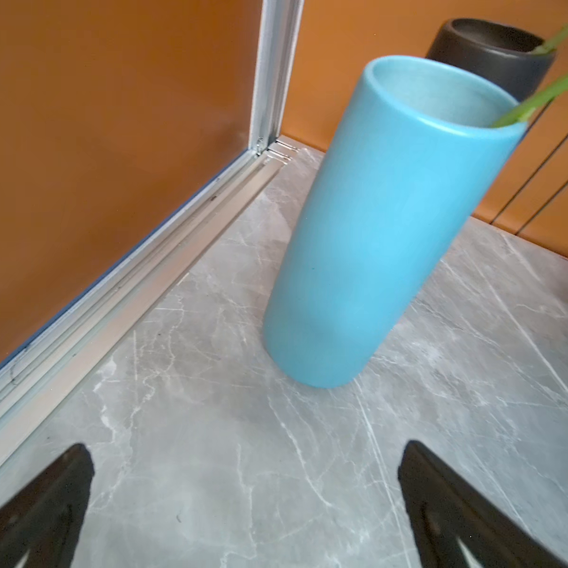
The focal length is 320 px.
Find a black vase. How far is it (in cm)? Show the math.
Position in the image: (486, 48)
Opposite edges: (441, 28), (544, 76)
Size in the image = sqrt((544 - 441)**2 + (76 - 28)**2) = 114 px
Physical size ~ 7.0 cm
Distance = focal length * physical size / size in the image = 320 * 7.0 / 114 = 19.6 cm
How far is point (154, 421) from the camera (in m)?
0.250
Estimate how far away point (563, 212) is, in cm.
41.8
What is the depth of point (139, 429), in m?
0.246
